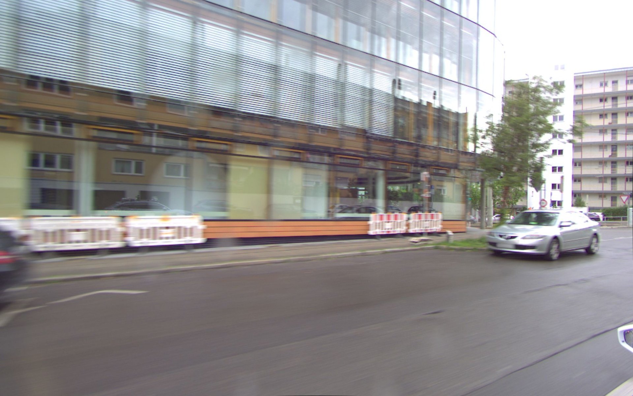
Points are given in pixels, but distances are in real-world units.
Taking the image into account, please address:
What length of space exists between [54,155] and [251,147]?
9489 mm

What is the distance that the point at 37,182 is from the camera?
29.0ft

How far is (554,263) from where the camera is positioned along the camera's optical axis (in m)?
9.31

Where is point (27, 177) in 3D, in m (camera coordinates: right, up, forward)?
(-8.15, 0.62, 9.08)

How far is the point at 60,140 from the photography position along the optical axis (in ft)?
31.6

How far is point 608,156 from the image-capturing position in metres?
56.7

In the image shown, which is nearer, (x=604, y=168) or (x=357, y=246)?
(x=357, y=246)

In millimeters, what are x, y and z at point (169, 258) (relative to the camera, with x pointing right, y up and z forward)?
(-4379, -1626, 9507)

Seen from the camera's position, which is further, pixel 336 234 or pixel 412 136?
pixel 412 136

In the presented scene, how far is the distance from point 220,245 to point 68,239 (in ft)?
13.1

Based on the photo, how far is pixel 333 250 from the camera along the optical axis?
1110 cm

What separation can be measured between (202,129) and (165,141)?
122cm

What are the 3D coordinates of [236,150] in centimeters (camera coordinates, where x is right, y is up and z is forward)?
(-283, 164, 1108)

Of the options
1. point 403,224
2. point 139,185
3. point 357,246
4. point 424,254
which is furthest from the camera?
point 139,185

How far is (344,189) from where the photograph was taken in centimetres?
2773

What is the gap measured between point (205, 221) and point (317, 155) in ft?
15.4

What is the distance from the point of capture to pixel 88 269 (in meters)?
8.42

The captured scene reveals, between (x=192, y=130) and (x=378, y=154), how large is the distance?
24.9 ft

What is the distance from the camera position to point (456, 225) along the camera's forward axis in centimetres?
1659

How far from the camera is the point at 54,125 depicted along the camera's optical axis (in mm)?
8430

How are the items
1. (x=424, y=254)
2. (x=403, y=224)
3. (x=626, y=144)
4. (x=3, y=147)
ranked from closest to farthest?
(x=3, y=147), (x=424, y=254), (x=403, y=224), (x=626, y=144)

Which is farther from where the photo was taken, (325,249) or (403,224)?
(403,224)

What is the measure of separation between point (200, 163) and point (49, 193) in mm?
4243
